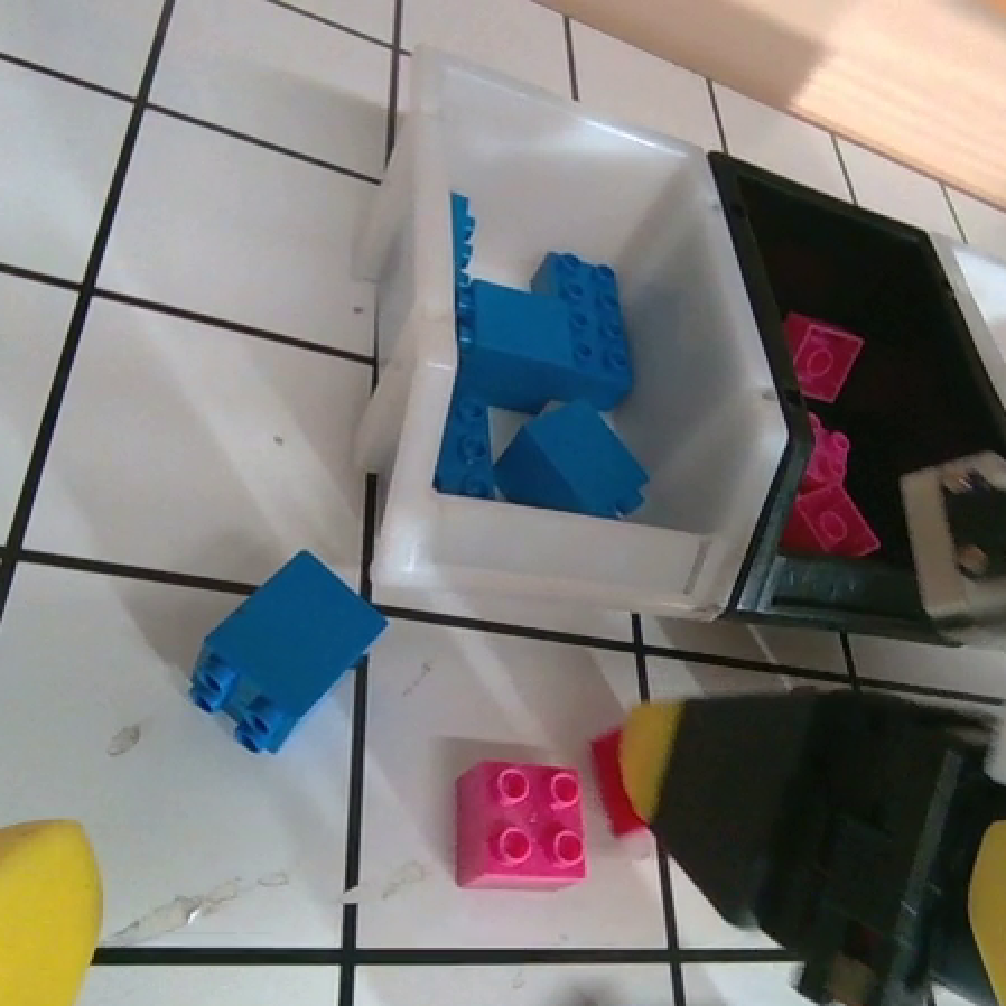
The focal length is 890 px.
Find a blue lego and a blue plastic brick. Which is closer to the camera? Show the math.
Blue lego: pixel (565, 464), depth ≈ 29.6 cm
Blue plastic brick: pixel (272, 659), depth ≈ 22.5 cm
Comparison: 22.5 < 29.6
Answer: blue plastic brick
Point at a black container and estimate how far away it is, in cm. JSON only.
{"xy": [919, 404], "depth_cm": 37.3}
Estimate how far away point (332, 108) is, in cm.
38.7
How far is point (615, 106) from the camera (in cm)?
48.6
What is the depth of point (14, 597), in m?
0.236
